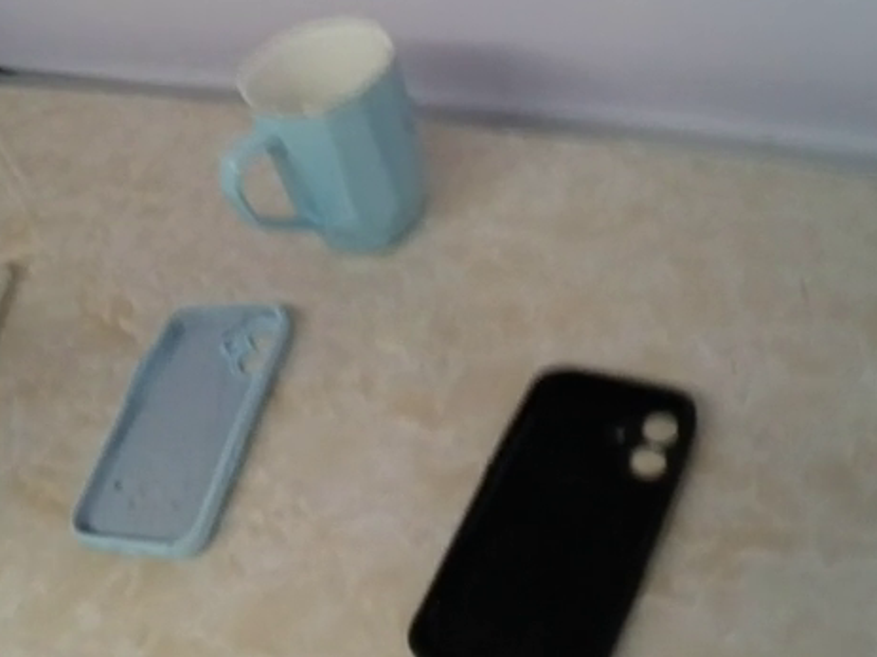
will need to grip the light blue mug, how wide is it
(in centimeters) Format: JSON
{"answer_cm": 8.9}

